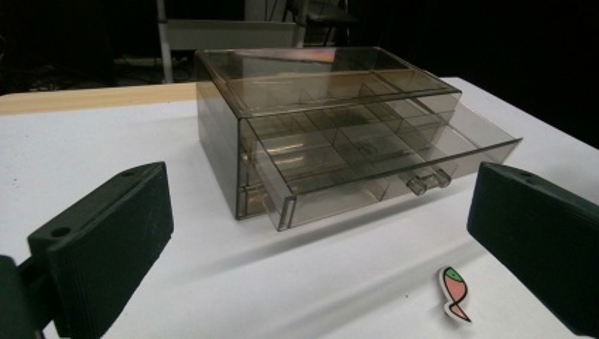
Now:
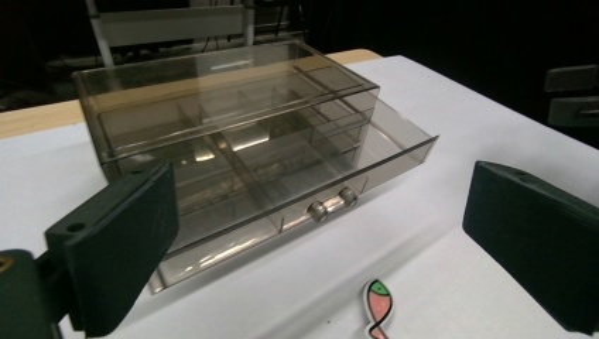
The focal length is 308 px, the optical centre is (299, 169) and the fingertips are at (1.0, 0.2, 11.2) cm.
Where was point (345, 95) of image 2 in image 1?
[423, 95]
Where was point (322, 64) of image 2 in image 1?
[402, 68]
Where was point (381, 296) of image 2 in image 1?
[456, 281]
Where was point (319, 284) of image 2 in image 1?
[396, 263]
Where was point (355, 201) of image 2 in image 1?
[447, 183]
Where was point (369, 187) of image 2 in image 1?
[454, 176]
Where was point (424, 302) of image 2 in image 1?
[497, 295]
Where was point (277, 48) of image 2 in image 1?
[357, 52]
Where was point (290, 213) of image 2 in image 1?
[392, 183]
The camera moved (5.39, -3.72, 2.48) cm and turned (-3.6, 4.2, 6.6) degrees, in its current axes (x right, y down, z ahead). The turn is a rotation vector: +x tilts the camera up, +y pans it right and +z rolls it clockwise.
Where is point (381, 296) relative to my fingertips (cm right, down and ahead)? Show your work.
Match in image 1: (456, 281)
Lens distortion: small
With the camera's turn undone = (456, 281) rotated by (3.6, -4.2, -6.6) degrees = (436, 240)
Disparity in y = 240 - 296 = -56 px
Pixels from centre = 240 - 169 = 71 px
Depth = (focal length · move down - pixels from centre · move ahead) / disparity = (308 · (-3.72) - 71 · 2.48) / (-56) = (-1145.76 - 176.08) / (-56) = -1321.84 / (-56) = 23.6 cm
Right of the camera = (x - centre x) · depth / focal length = (381 - 299) · 23.6 / 308 = 6.3 cm
Down from the camera = (y - centre y) · depth / focal length = (296 - 169) · 23.6 / 308 = 9.7 cm
Offset = (right, down, depth) - fingertips = (6.3, 9.7, 23.6) - (1.0, 0.2, 11.2) = (5.3, 9.5, 12.4) cm
Between the fingers? no
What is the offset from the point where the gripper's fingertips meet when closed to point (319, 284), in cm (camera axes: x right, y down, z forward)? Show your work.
Match in image 1: (396, 263)
Lens distortion: small
With the camera's turn undone = (396, 263) rotated by (3.6, -4.2, -6.6) degrees = (379, 231)
Disparity in x = 379 - 319 = 60 px
Pixels from centre = 379 - 299 = 80 px
Depth = (focal length · move right - pixels from centre · move ahead) / disparity = (308 · 5.39 - 80 · 2.48) / 60 = (1660.12 - 198.4) / 60 = 1461.72 / 60 = 24.4 cm
Right of the camera = (x - centre x) · depth / focal length = (319 - 299) · 24.4 / 308 = 1.6 cm
Down from the camera = (y - centre y) · depth / focal length = (284 - 169) · 24.4 / 308 = 9.1 cm
Offset = (right, down, depth) - fingertips = (1.6, 9.1, 24.4) - (1.0, 0.2, 11.2) = (0.6, 8.9, 13.2) cm
Between the fingers? no
